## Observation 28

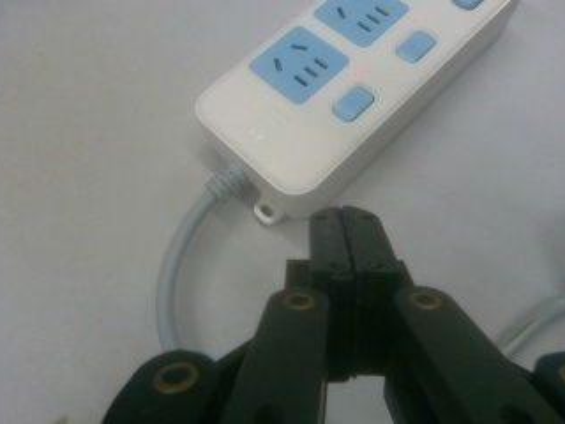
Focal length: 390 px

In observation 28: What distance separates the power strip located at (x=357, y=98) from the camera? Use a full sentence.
The depth of the power strip located at (x=357, y=98) is 162 millimeters.
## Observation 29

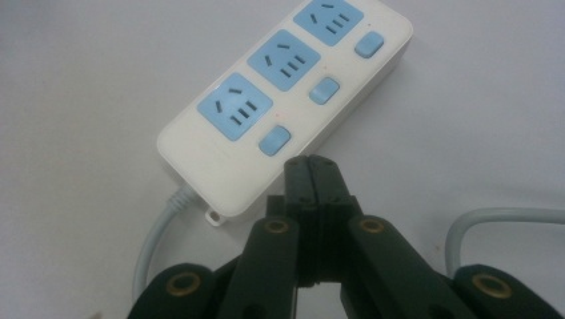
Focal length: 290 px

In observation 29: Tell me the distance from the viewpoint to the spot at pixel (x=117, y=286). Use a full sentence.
The spot at pixel (x=117, y=286) has a depth from the camera of 173 millimeters.
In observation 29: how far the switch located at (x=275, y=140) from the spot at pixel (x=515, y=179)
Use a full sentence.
The switch located at (x=275, y=140) and the spot at pixel (x=515, y=179) are 150 millimeters apart.
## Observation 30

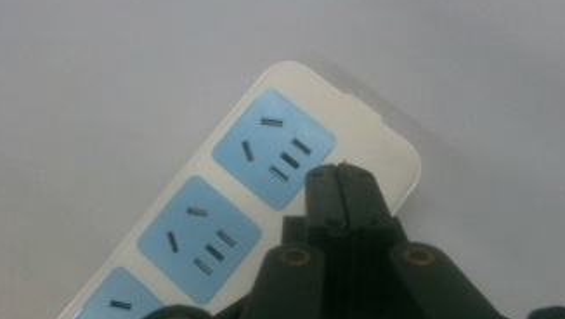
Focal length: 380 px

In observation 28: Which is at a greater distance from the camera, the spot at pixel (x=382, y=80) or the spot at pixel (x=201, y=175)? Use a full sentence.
From the camera's viewpoint, the farther of the spot at pixel (x=382, y=80) and the spot at pixel (x=201, y=175) is the spot at pixel (x=201, y=175).
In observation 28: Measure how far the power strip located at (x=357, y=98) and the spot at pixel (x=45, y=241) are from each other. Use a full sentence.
The Euclidean distance from the power strip located at (x=357, y=98) to the spot at pixel (x=45, y=241) measures 159 millimeters.
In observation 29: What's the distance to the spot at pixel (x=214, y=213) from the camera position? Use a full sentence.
Measured from the camera, the spot at pixel (x=214, y=213) is 179 millimeters away.
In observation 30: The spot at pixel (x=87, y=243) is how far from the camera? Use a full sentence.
The range from the camera to the spot at pixel (x=87, y=243) is 170 millimeters.
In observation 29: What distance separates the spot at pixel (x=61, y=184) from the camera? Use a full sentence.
Measured from the camera, the spot at pixel (x=61, y=184) is 194 millimeters away.
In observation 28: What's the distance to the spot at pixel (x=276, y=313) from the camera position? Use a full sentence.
The photo places the spot at pixel (x=276, y=313) at a depth of 70 millimeters.
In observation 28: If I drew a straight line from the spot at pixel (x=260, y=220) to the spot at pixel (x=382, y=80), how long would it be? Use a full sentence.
As the crow flies, the spot at pixel (x=260, y=220) to the spot at pixel (x=382, y=80) is 82 millimeters.
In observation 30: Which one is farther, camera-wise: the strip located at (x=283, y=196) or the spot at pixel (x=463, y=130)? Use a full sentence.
Measured from the camera, the farther of the strip located at (x=283, y=196) and the spot at pixel (x=463, y=130) is the spot at pixel (x=463, y=130).
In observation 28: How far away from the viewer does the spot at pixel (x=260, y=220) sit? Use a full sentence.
The spot at pixel (x=260, y=220) sits 178 millimeters from the camera.
